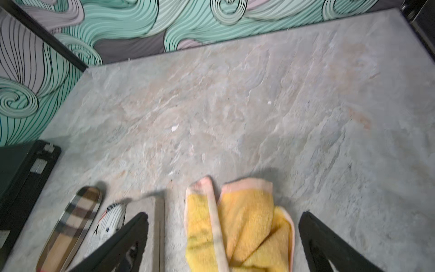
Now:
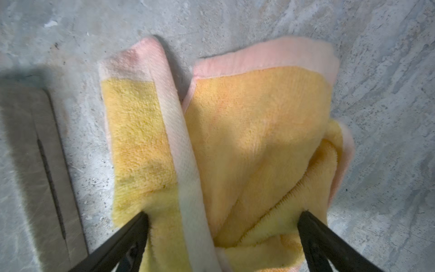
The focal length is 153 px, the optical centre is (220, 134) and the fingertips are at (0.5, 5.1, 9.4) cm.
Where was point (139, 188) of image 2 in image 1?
[197, 241]
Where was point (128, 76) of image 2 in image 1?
[197, 192]
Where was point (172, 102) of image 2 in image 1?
[213, 202]
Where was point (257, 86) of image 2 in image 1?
[242, 195]
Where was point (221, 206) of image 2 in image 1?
[231, 248]
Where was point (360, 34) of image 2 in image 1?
[292, 166]
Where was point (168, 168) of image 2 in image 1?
[209, 231]
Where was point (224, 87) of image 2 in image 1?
[232, 195]
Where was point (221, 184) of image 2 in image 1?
[230, 239]
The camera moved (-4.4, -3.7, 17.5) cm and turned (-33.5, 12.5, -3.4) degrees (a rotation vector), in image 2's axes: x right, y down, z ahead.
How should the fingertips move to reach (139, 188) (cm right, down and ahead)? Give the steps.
Match in image 1: (197, 241)
Lens distortion: small, but non-square pixels can throw off triangulation
Depth ≈ 9.5 cm
Right of the camera ≈ -5.1 cm
Down from the camera ≈ 3.1 cm
From the fingertips = (right, down, depth) - fingertips = (-5.1, 3.1, 9.5) - (0.5, 5.1, 9.4) = (-5.6, -2.0, 0.1) cm
Would closing now pinch that exact spot? no
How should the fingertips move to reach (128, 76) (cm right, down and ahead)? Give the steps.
Match in image 1: (197, 192)
Lens distortion: small
With the camera's turn undone = (197, 192) rotated by (33.5, -12.5, 3.4) degrees = (161, 97)
Parallax in x = 161 - 128 = 33 px
Pixels from centre = 161 - 220 = -59 px
Depth = (focal length × move right - pixels from centre × move ahead) / parallax = (153 × (-4.4) - (-59) × 17.5) / 33 = (-673.2 - (-1032.5)) / 33 = 359.3 / 33 = 10.9 cm
Right of the camera ≈ -6.7 cm
Down from the camera ≈ -3.8 cm
From the fingertips = (right, down, depth) - fingertips = (-6.7, -3.8, 10.9) - (0.5, 5.1, 9.4) = (-7.2, -8.9, 1.5) cm
Would closing now pinch that exact spot? no
